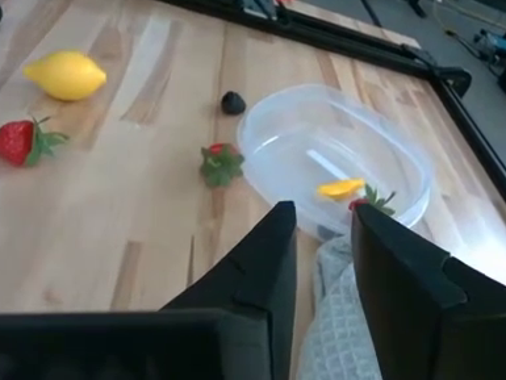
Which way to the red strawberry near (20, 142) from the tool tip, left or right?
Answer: I'd say left.
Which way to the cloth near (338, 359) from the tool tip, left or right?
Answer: I'd say right.
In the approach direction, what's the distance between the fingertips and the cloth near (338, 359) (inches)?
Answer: 3.0 in from the fingertips.
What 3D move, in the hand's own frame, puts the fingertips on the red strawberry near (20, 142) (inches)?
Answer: Move 7.9 in to the left, 1.8 in down and 7.1 in forward.
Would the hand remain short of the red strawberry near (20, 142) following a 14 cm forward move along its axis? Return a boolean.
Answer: True
